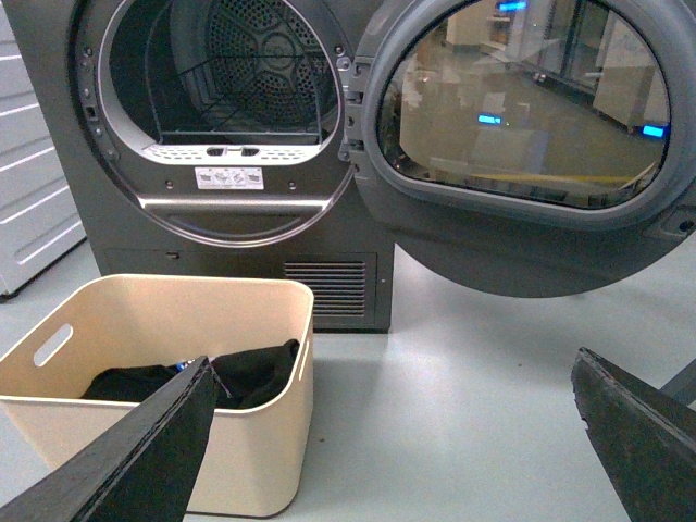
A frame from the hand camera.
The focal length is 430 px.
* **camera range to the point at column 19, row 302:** 41 in.
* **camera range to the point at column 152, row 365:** 30 in.
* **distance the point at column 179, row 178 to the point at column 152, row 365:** 13 in.
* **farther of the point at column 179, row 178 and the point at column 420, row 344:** The point at column 420, row 344.
